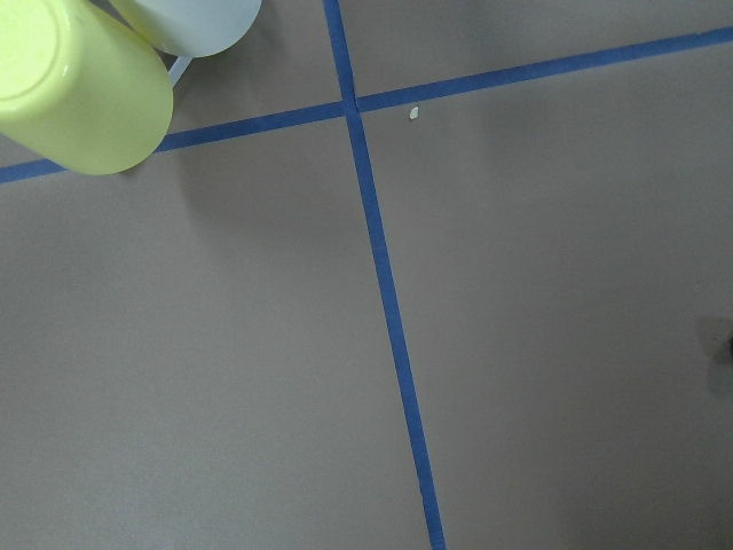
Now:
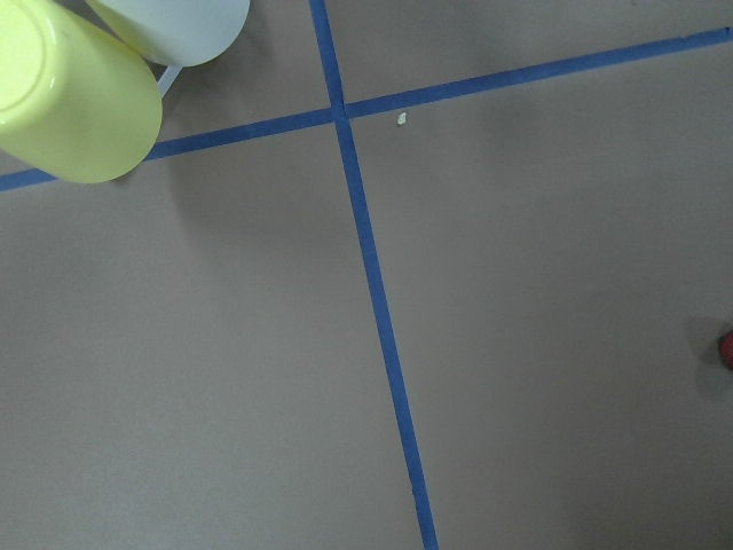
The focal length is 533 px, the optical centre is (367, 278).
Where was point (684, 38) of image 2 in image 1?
[700, 34]
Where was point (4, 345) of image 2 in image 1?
[9, 337]
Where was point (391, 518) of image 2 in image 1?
[397, 516]
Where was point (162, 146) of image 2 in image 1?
[171, 137]
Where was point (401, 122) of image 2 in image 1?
[413, 116]
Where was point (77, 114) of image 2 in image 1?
[89, 102]
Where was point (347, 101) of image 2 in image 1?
[358, 94]
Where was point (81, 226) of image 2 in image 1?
[89, 218]
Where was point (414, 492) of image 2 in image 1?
[421, 490]
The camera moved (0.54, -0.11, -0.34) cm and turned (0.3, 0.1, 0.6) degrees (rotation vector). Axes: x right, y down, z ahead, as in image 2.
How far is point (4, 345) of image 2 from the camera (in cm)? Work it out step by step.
In image 1: (9, 337)
Lens distortion: small
Corrected for the turn = (9, 337) rotated by (-0.3, -0.1, -0.6) degrees = (8, 344)
Disparity in x = 8 - 4 = 4 px, too small to triangulate
Depth ~ 34.6 cm
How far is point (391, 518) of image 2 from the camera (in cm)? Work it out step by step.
In image 1: (397, 516)
Lens distortion: small
Corrected for the turn = (397, 516) rotated by (-0.3, -0.1, -0.6) degrees = (399, 519)
Disparity in x = 399 - 391 = 8 px, too small to triangulate
Depth ~ 36.1 cm
